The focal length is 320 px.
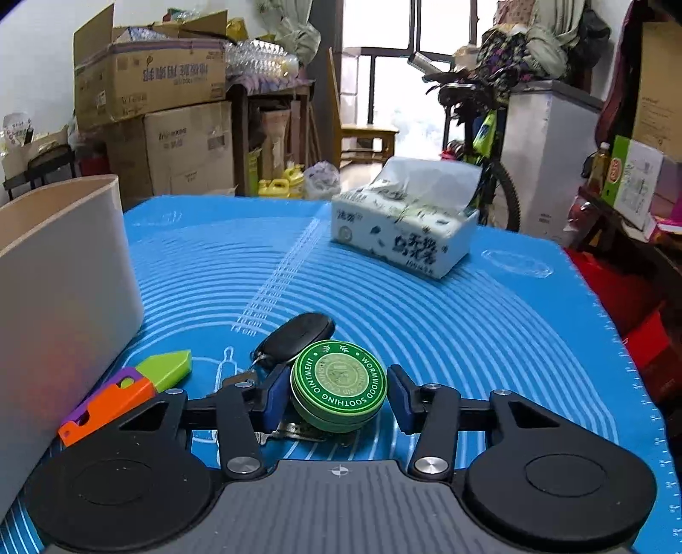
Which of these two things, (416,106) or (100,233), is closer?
(100,233)

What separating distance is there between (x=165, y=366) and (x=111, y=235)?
0.09 metres

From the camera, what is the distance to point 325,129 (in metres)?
1.88

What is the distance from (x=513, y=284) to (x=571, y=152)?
1037 mm

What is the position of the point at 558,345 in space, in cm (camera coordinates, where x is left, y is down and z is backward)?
(-17.8, 3.6, -21.4)

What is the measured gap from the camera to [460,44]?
1.96m

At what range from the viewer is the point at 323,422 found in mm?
124

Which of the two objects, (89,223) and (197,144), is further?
(197,144)

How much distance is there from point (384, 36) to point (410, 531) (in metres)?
3.12

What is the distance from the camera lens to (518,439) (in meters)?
0.06

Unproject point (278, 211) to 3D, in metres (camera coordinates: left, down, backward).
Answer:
(0.083, -0.120, -0.414)

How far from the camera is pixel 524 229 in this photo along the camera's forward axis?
1.14 m

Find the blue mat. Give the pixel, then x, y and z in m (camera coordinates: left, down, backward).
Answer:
(469, 324), at (-0.101, 0.019, -0.235)

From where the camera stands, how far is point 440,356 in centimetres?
20.7

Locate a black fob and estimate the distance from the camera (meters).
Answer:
(299, 337), 0.192 meters

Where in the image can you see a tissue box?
(405,230)

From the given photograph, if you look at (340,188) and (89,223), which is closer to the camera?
(89,223)

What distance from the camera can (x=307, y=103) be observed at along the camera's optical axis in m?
1.54

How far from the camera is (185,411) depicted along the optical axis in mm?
81

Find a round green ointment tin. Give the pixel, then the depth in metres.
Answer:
(339, 386), 0.128 metres

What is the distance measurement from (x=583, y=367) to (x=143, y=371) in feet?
1.02
